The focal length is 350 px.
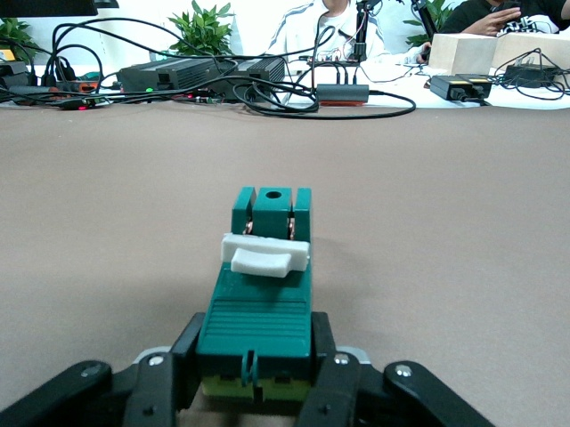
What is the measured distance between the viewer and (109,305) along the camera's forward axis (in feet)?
0.62

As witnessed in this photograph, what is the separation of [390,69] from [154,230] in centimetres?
92.1

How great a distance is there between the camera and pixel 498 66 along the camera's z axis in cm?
88.1

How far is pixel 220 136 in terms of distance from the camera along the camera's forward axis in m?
0.45

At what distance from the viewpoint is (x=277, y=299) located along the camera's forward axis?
0.480 ft

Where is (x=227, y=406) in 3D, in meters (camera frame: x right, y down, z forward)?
(-0.025, 0.078, 0.140)

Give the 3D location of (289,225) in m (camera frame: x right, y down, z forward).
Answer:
(0.001, 0.004, 0.182)

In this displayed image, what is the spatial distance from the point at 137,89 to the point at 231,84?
8.65 inches

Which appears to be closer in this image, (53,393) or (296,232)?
(53,393)

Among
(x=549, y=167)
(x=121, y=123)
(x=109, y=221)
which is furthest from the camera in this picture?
(x=121, y=123)

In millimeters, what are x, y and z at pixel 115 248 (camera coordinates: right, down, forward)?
(-119, 22, 237)

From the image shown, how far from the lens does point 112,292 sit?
0.20 m

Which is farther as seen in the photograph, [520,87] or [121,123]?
[520,87]

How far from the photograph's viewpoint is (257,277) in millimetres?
157

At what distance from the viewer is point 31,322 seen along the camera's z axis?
0.18 meters

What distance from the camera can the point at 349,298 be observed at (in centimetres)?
19.2

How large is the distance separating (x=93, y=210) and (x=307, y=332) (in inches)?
9.14

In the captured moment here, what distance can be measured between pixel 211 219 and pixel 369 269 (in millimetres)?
127

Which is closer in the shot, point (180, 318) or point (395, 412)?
point (395, 412)

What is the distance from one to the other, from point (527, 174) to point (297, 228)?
27.9 centimetres

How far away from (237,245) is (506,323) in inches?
5.57

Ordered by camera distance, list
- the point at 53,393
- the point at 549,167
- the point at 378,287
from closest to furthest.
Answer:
the point at 53,393 < the point at 378,287 < the point at 549,167

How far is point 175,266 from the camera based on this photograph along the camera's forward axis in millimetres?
219
